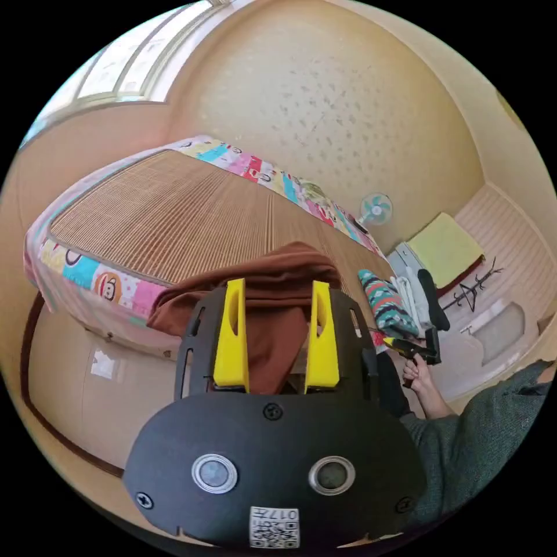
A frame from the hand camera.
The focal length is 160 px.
What depth would a depth sensor at the camera report for the point at (386, 188)?
=> 1.73 m
Please determine how far apart the point at (386, 188) and the point at (377, 312) are.
=> 2.00 m
what's the real distance the point at (357, 210) to the point at (337, 142)
=> 0.94 m
Work out how far the point at (337, 142) is from the camera's viewpoint.
=> 1.35 m
does the point at (387, 159) sit closer to the lens than the point at (155, 232) does
(Y/N)
=> N
